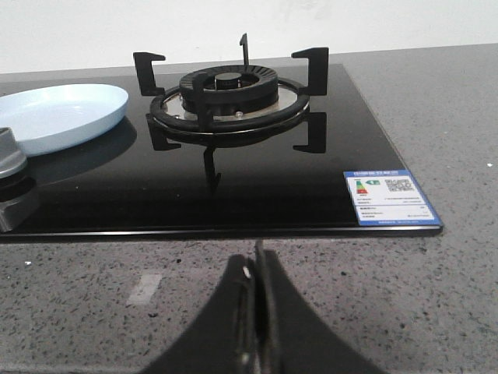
can u tell if the blue energy label seen at <388, 196> is left or right of gripper
right

What's the depth of the blue energy label seen at <388, 196> in this frame in centimetres? Digits only.
25.4

